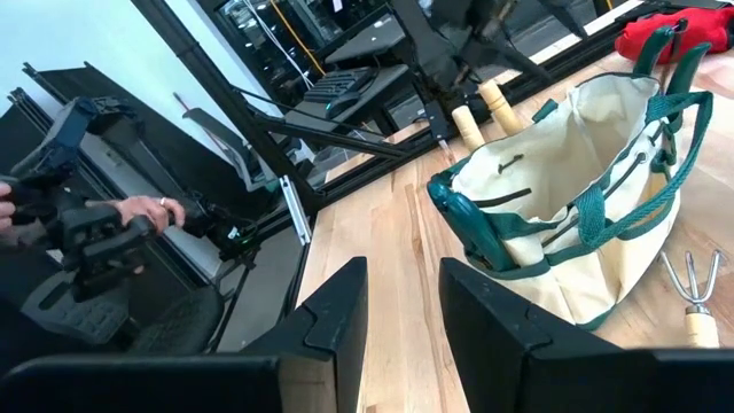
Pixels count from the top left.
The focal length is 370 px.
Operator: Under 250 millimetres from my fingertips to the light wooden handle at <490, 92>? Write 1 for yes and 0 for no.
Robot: 0
